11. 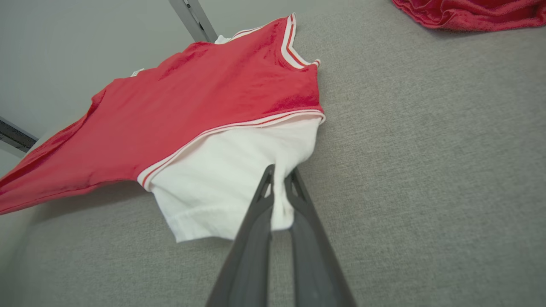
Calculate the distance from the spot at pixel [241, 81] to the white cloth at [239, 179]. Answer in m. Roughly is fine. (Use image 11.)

~0.15 meters

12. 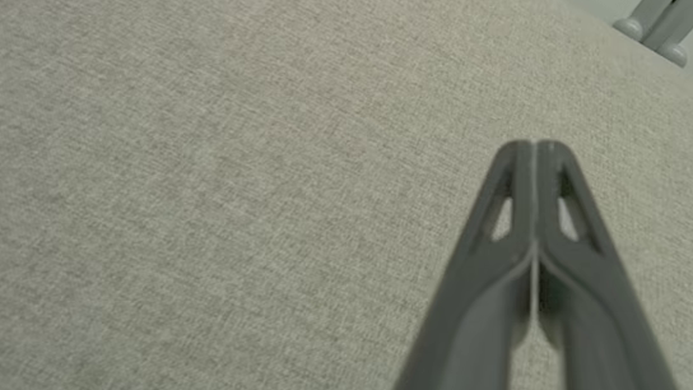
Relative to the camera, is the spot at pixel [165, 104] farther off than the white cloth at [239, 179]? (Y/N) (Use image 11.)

Y

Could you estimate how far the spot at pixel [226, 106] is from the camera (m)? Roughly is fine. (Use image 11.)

~0.22 meters

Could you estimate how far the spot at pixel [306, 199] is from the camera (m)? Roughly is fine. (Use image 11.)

~0.08 meters

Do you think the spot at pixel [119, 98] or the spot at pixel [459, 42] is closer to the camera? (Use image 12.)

The spot at pixel [119, 98]

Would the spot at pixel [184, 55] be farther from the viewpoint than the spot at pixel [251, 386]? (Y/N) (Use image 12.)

Y

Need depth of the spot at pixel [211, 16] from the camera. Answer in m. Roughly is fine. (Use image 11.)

~0.64 meters

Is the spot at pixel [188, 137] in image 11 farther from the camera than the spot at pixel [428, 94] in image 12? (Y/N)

N

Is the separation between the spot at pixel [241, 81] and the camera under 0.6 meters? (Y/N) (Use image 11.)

Y

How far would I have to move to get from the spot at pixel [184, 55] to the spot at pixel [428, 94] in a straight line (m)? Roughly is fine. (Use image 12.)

~0.10 meters

